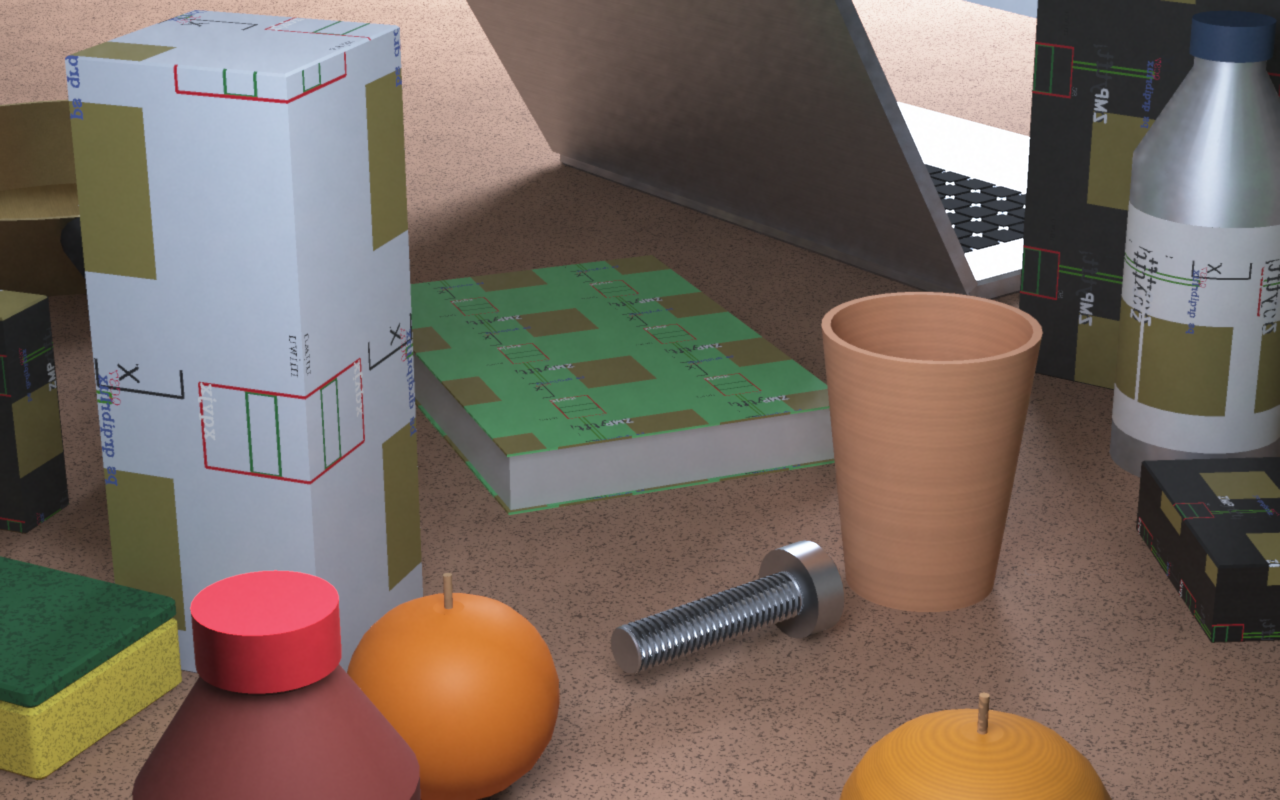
closer to viewer the bottle at (1204,261) vs the box at (251,306): the box
distance camera to the point at (381,295): 71 cm
distance from camera to the cup at (926,440): 73 cm
more remote of the point at (39,126) and the laptop at (770,131): the point at (39,126)
the point at (492,589) camera range: 78 cm
